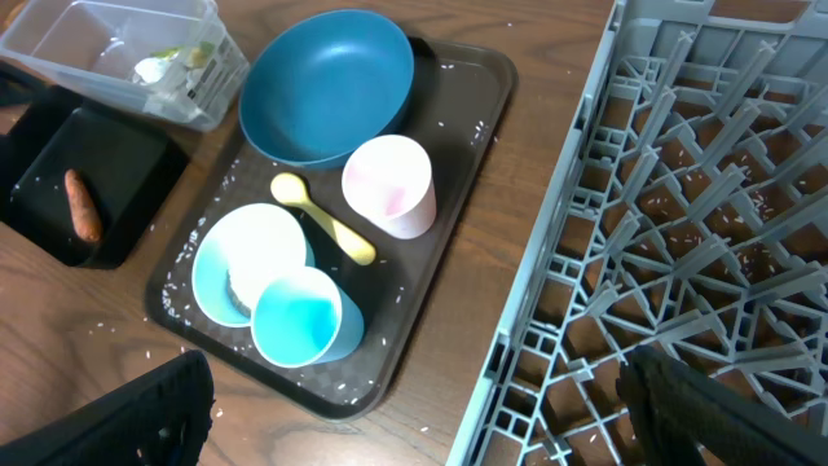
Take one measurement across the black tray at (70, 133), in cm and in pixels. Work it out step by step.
Physical size ≈ 19.7 cm
Edge pixels: (35, 243), (121, 114)
Apparent size = √((121 - 35)² + (243 - 114)²) = 155 px
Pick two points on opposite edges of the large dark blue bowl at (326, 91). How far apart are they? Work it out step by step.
Physical size ≈ 20.2 cm
Edge pixels: (251, 141), (405, 35)
Apparent size = √((405 - 251)² + (141 - 35)²) = 187 px
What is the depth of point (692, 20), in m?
0.359
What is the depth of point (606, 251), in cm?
34.9
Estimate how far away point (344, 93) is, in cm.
49.7
